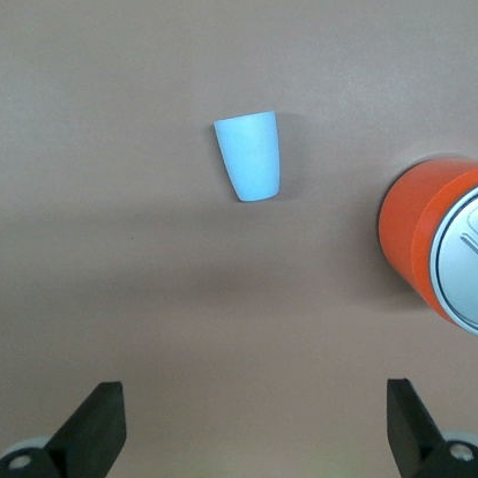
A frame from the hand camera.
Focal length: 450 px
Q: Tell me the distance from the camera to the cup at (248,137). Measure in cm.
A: 53.2
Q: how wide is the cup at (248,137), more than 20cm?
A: no
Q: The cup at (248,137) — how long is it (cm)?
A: 10.9
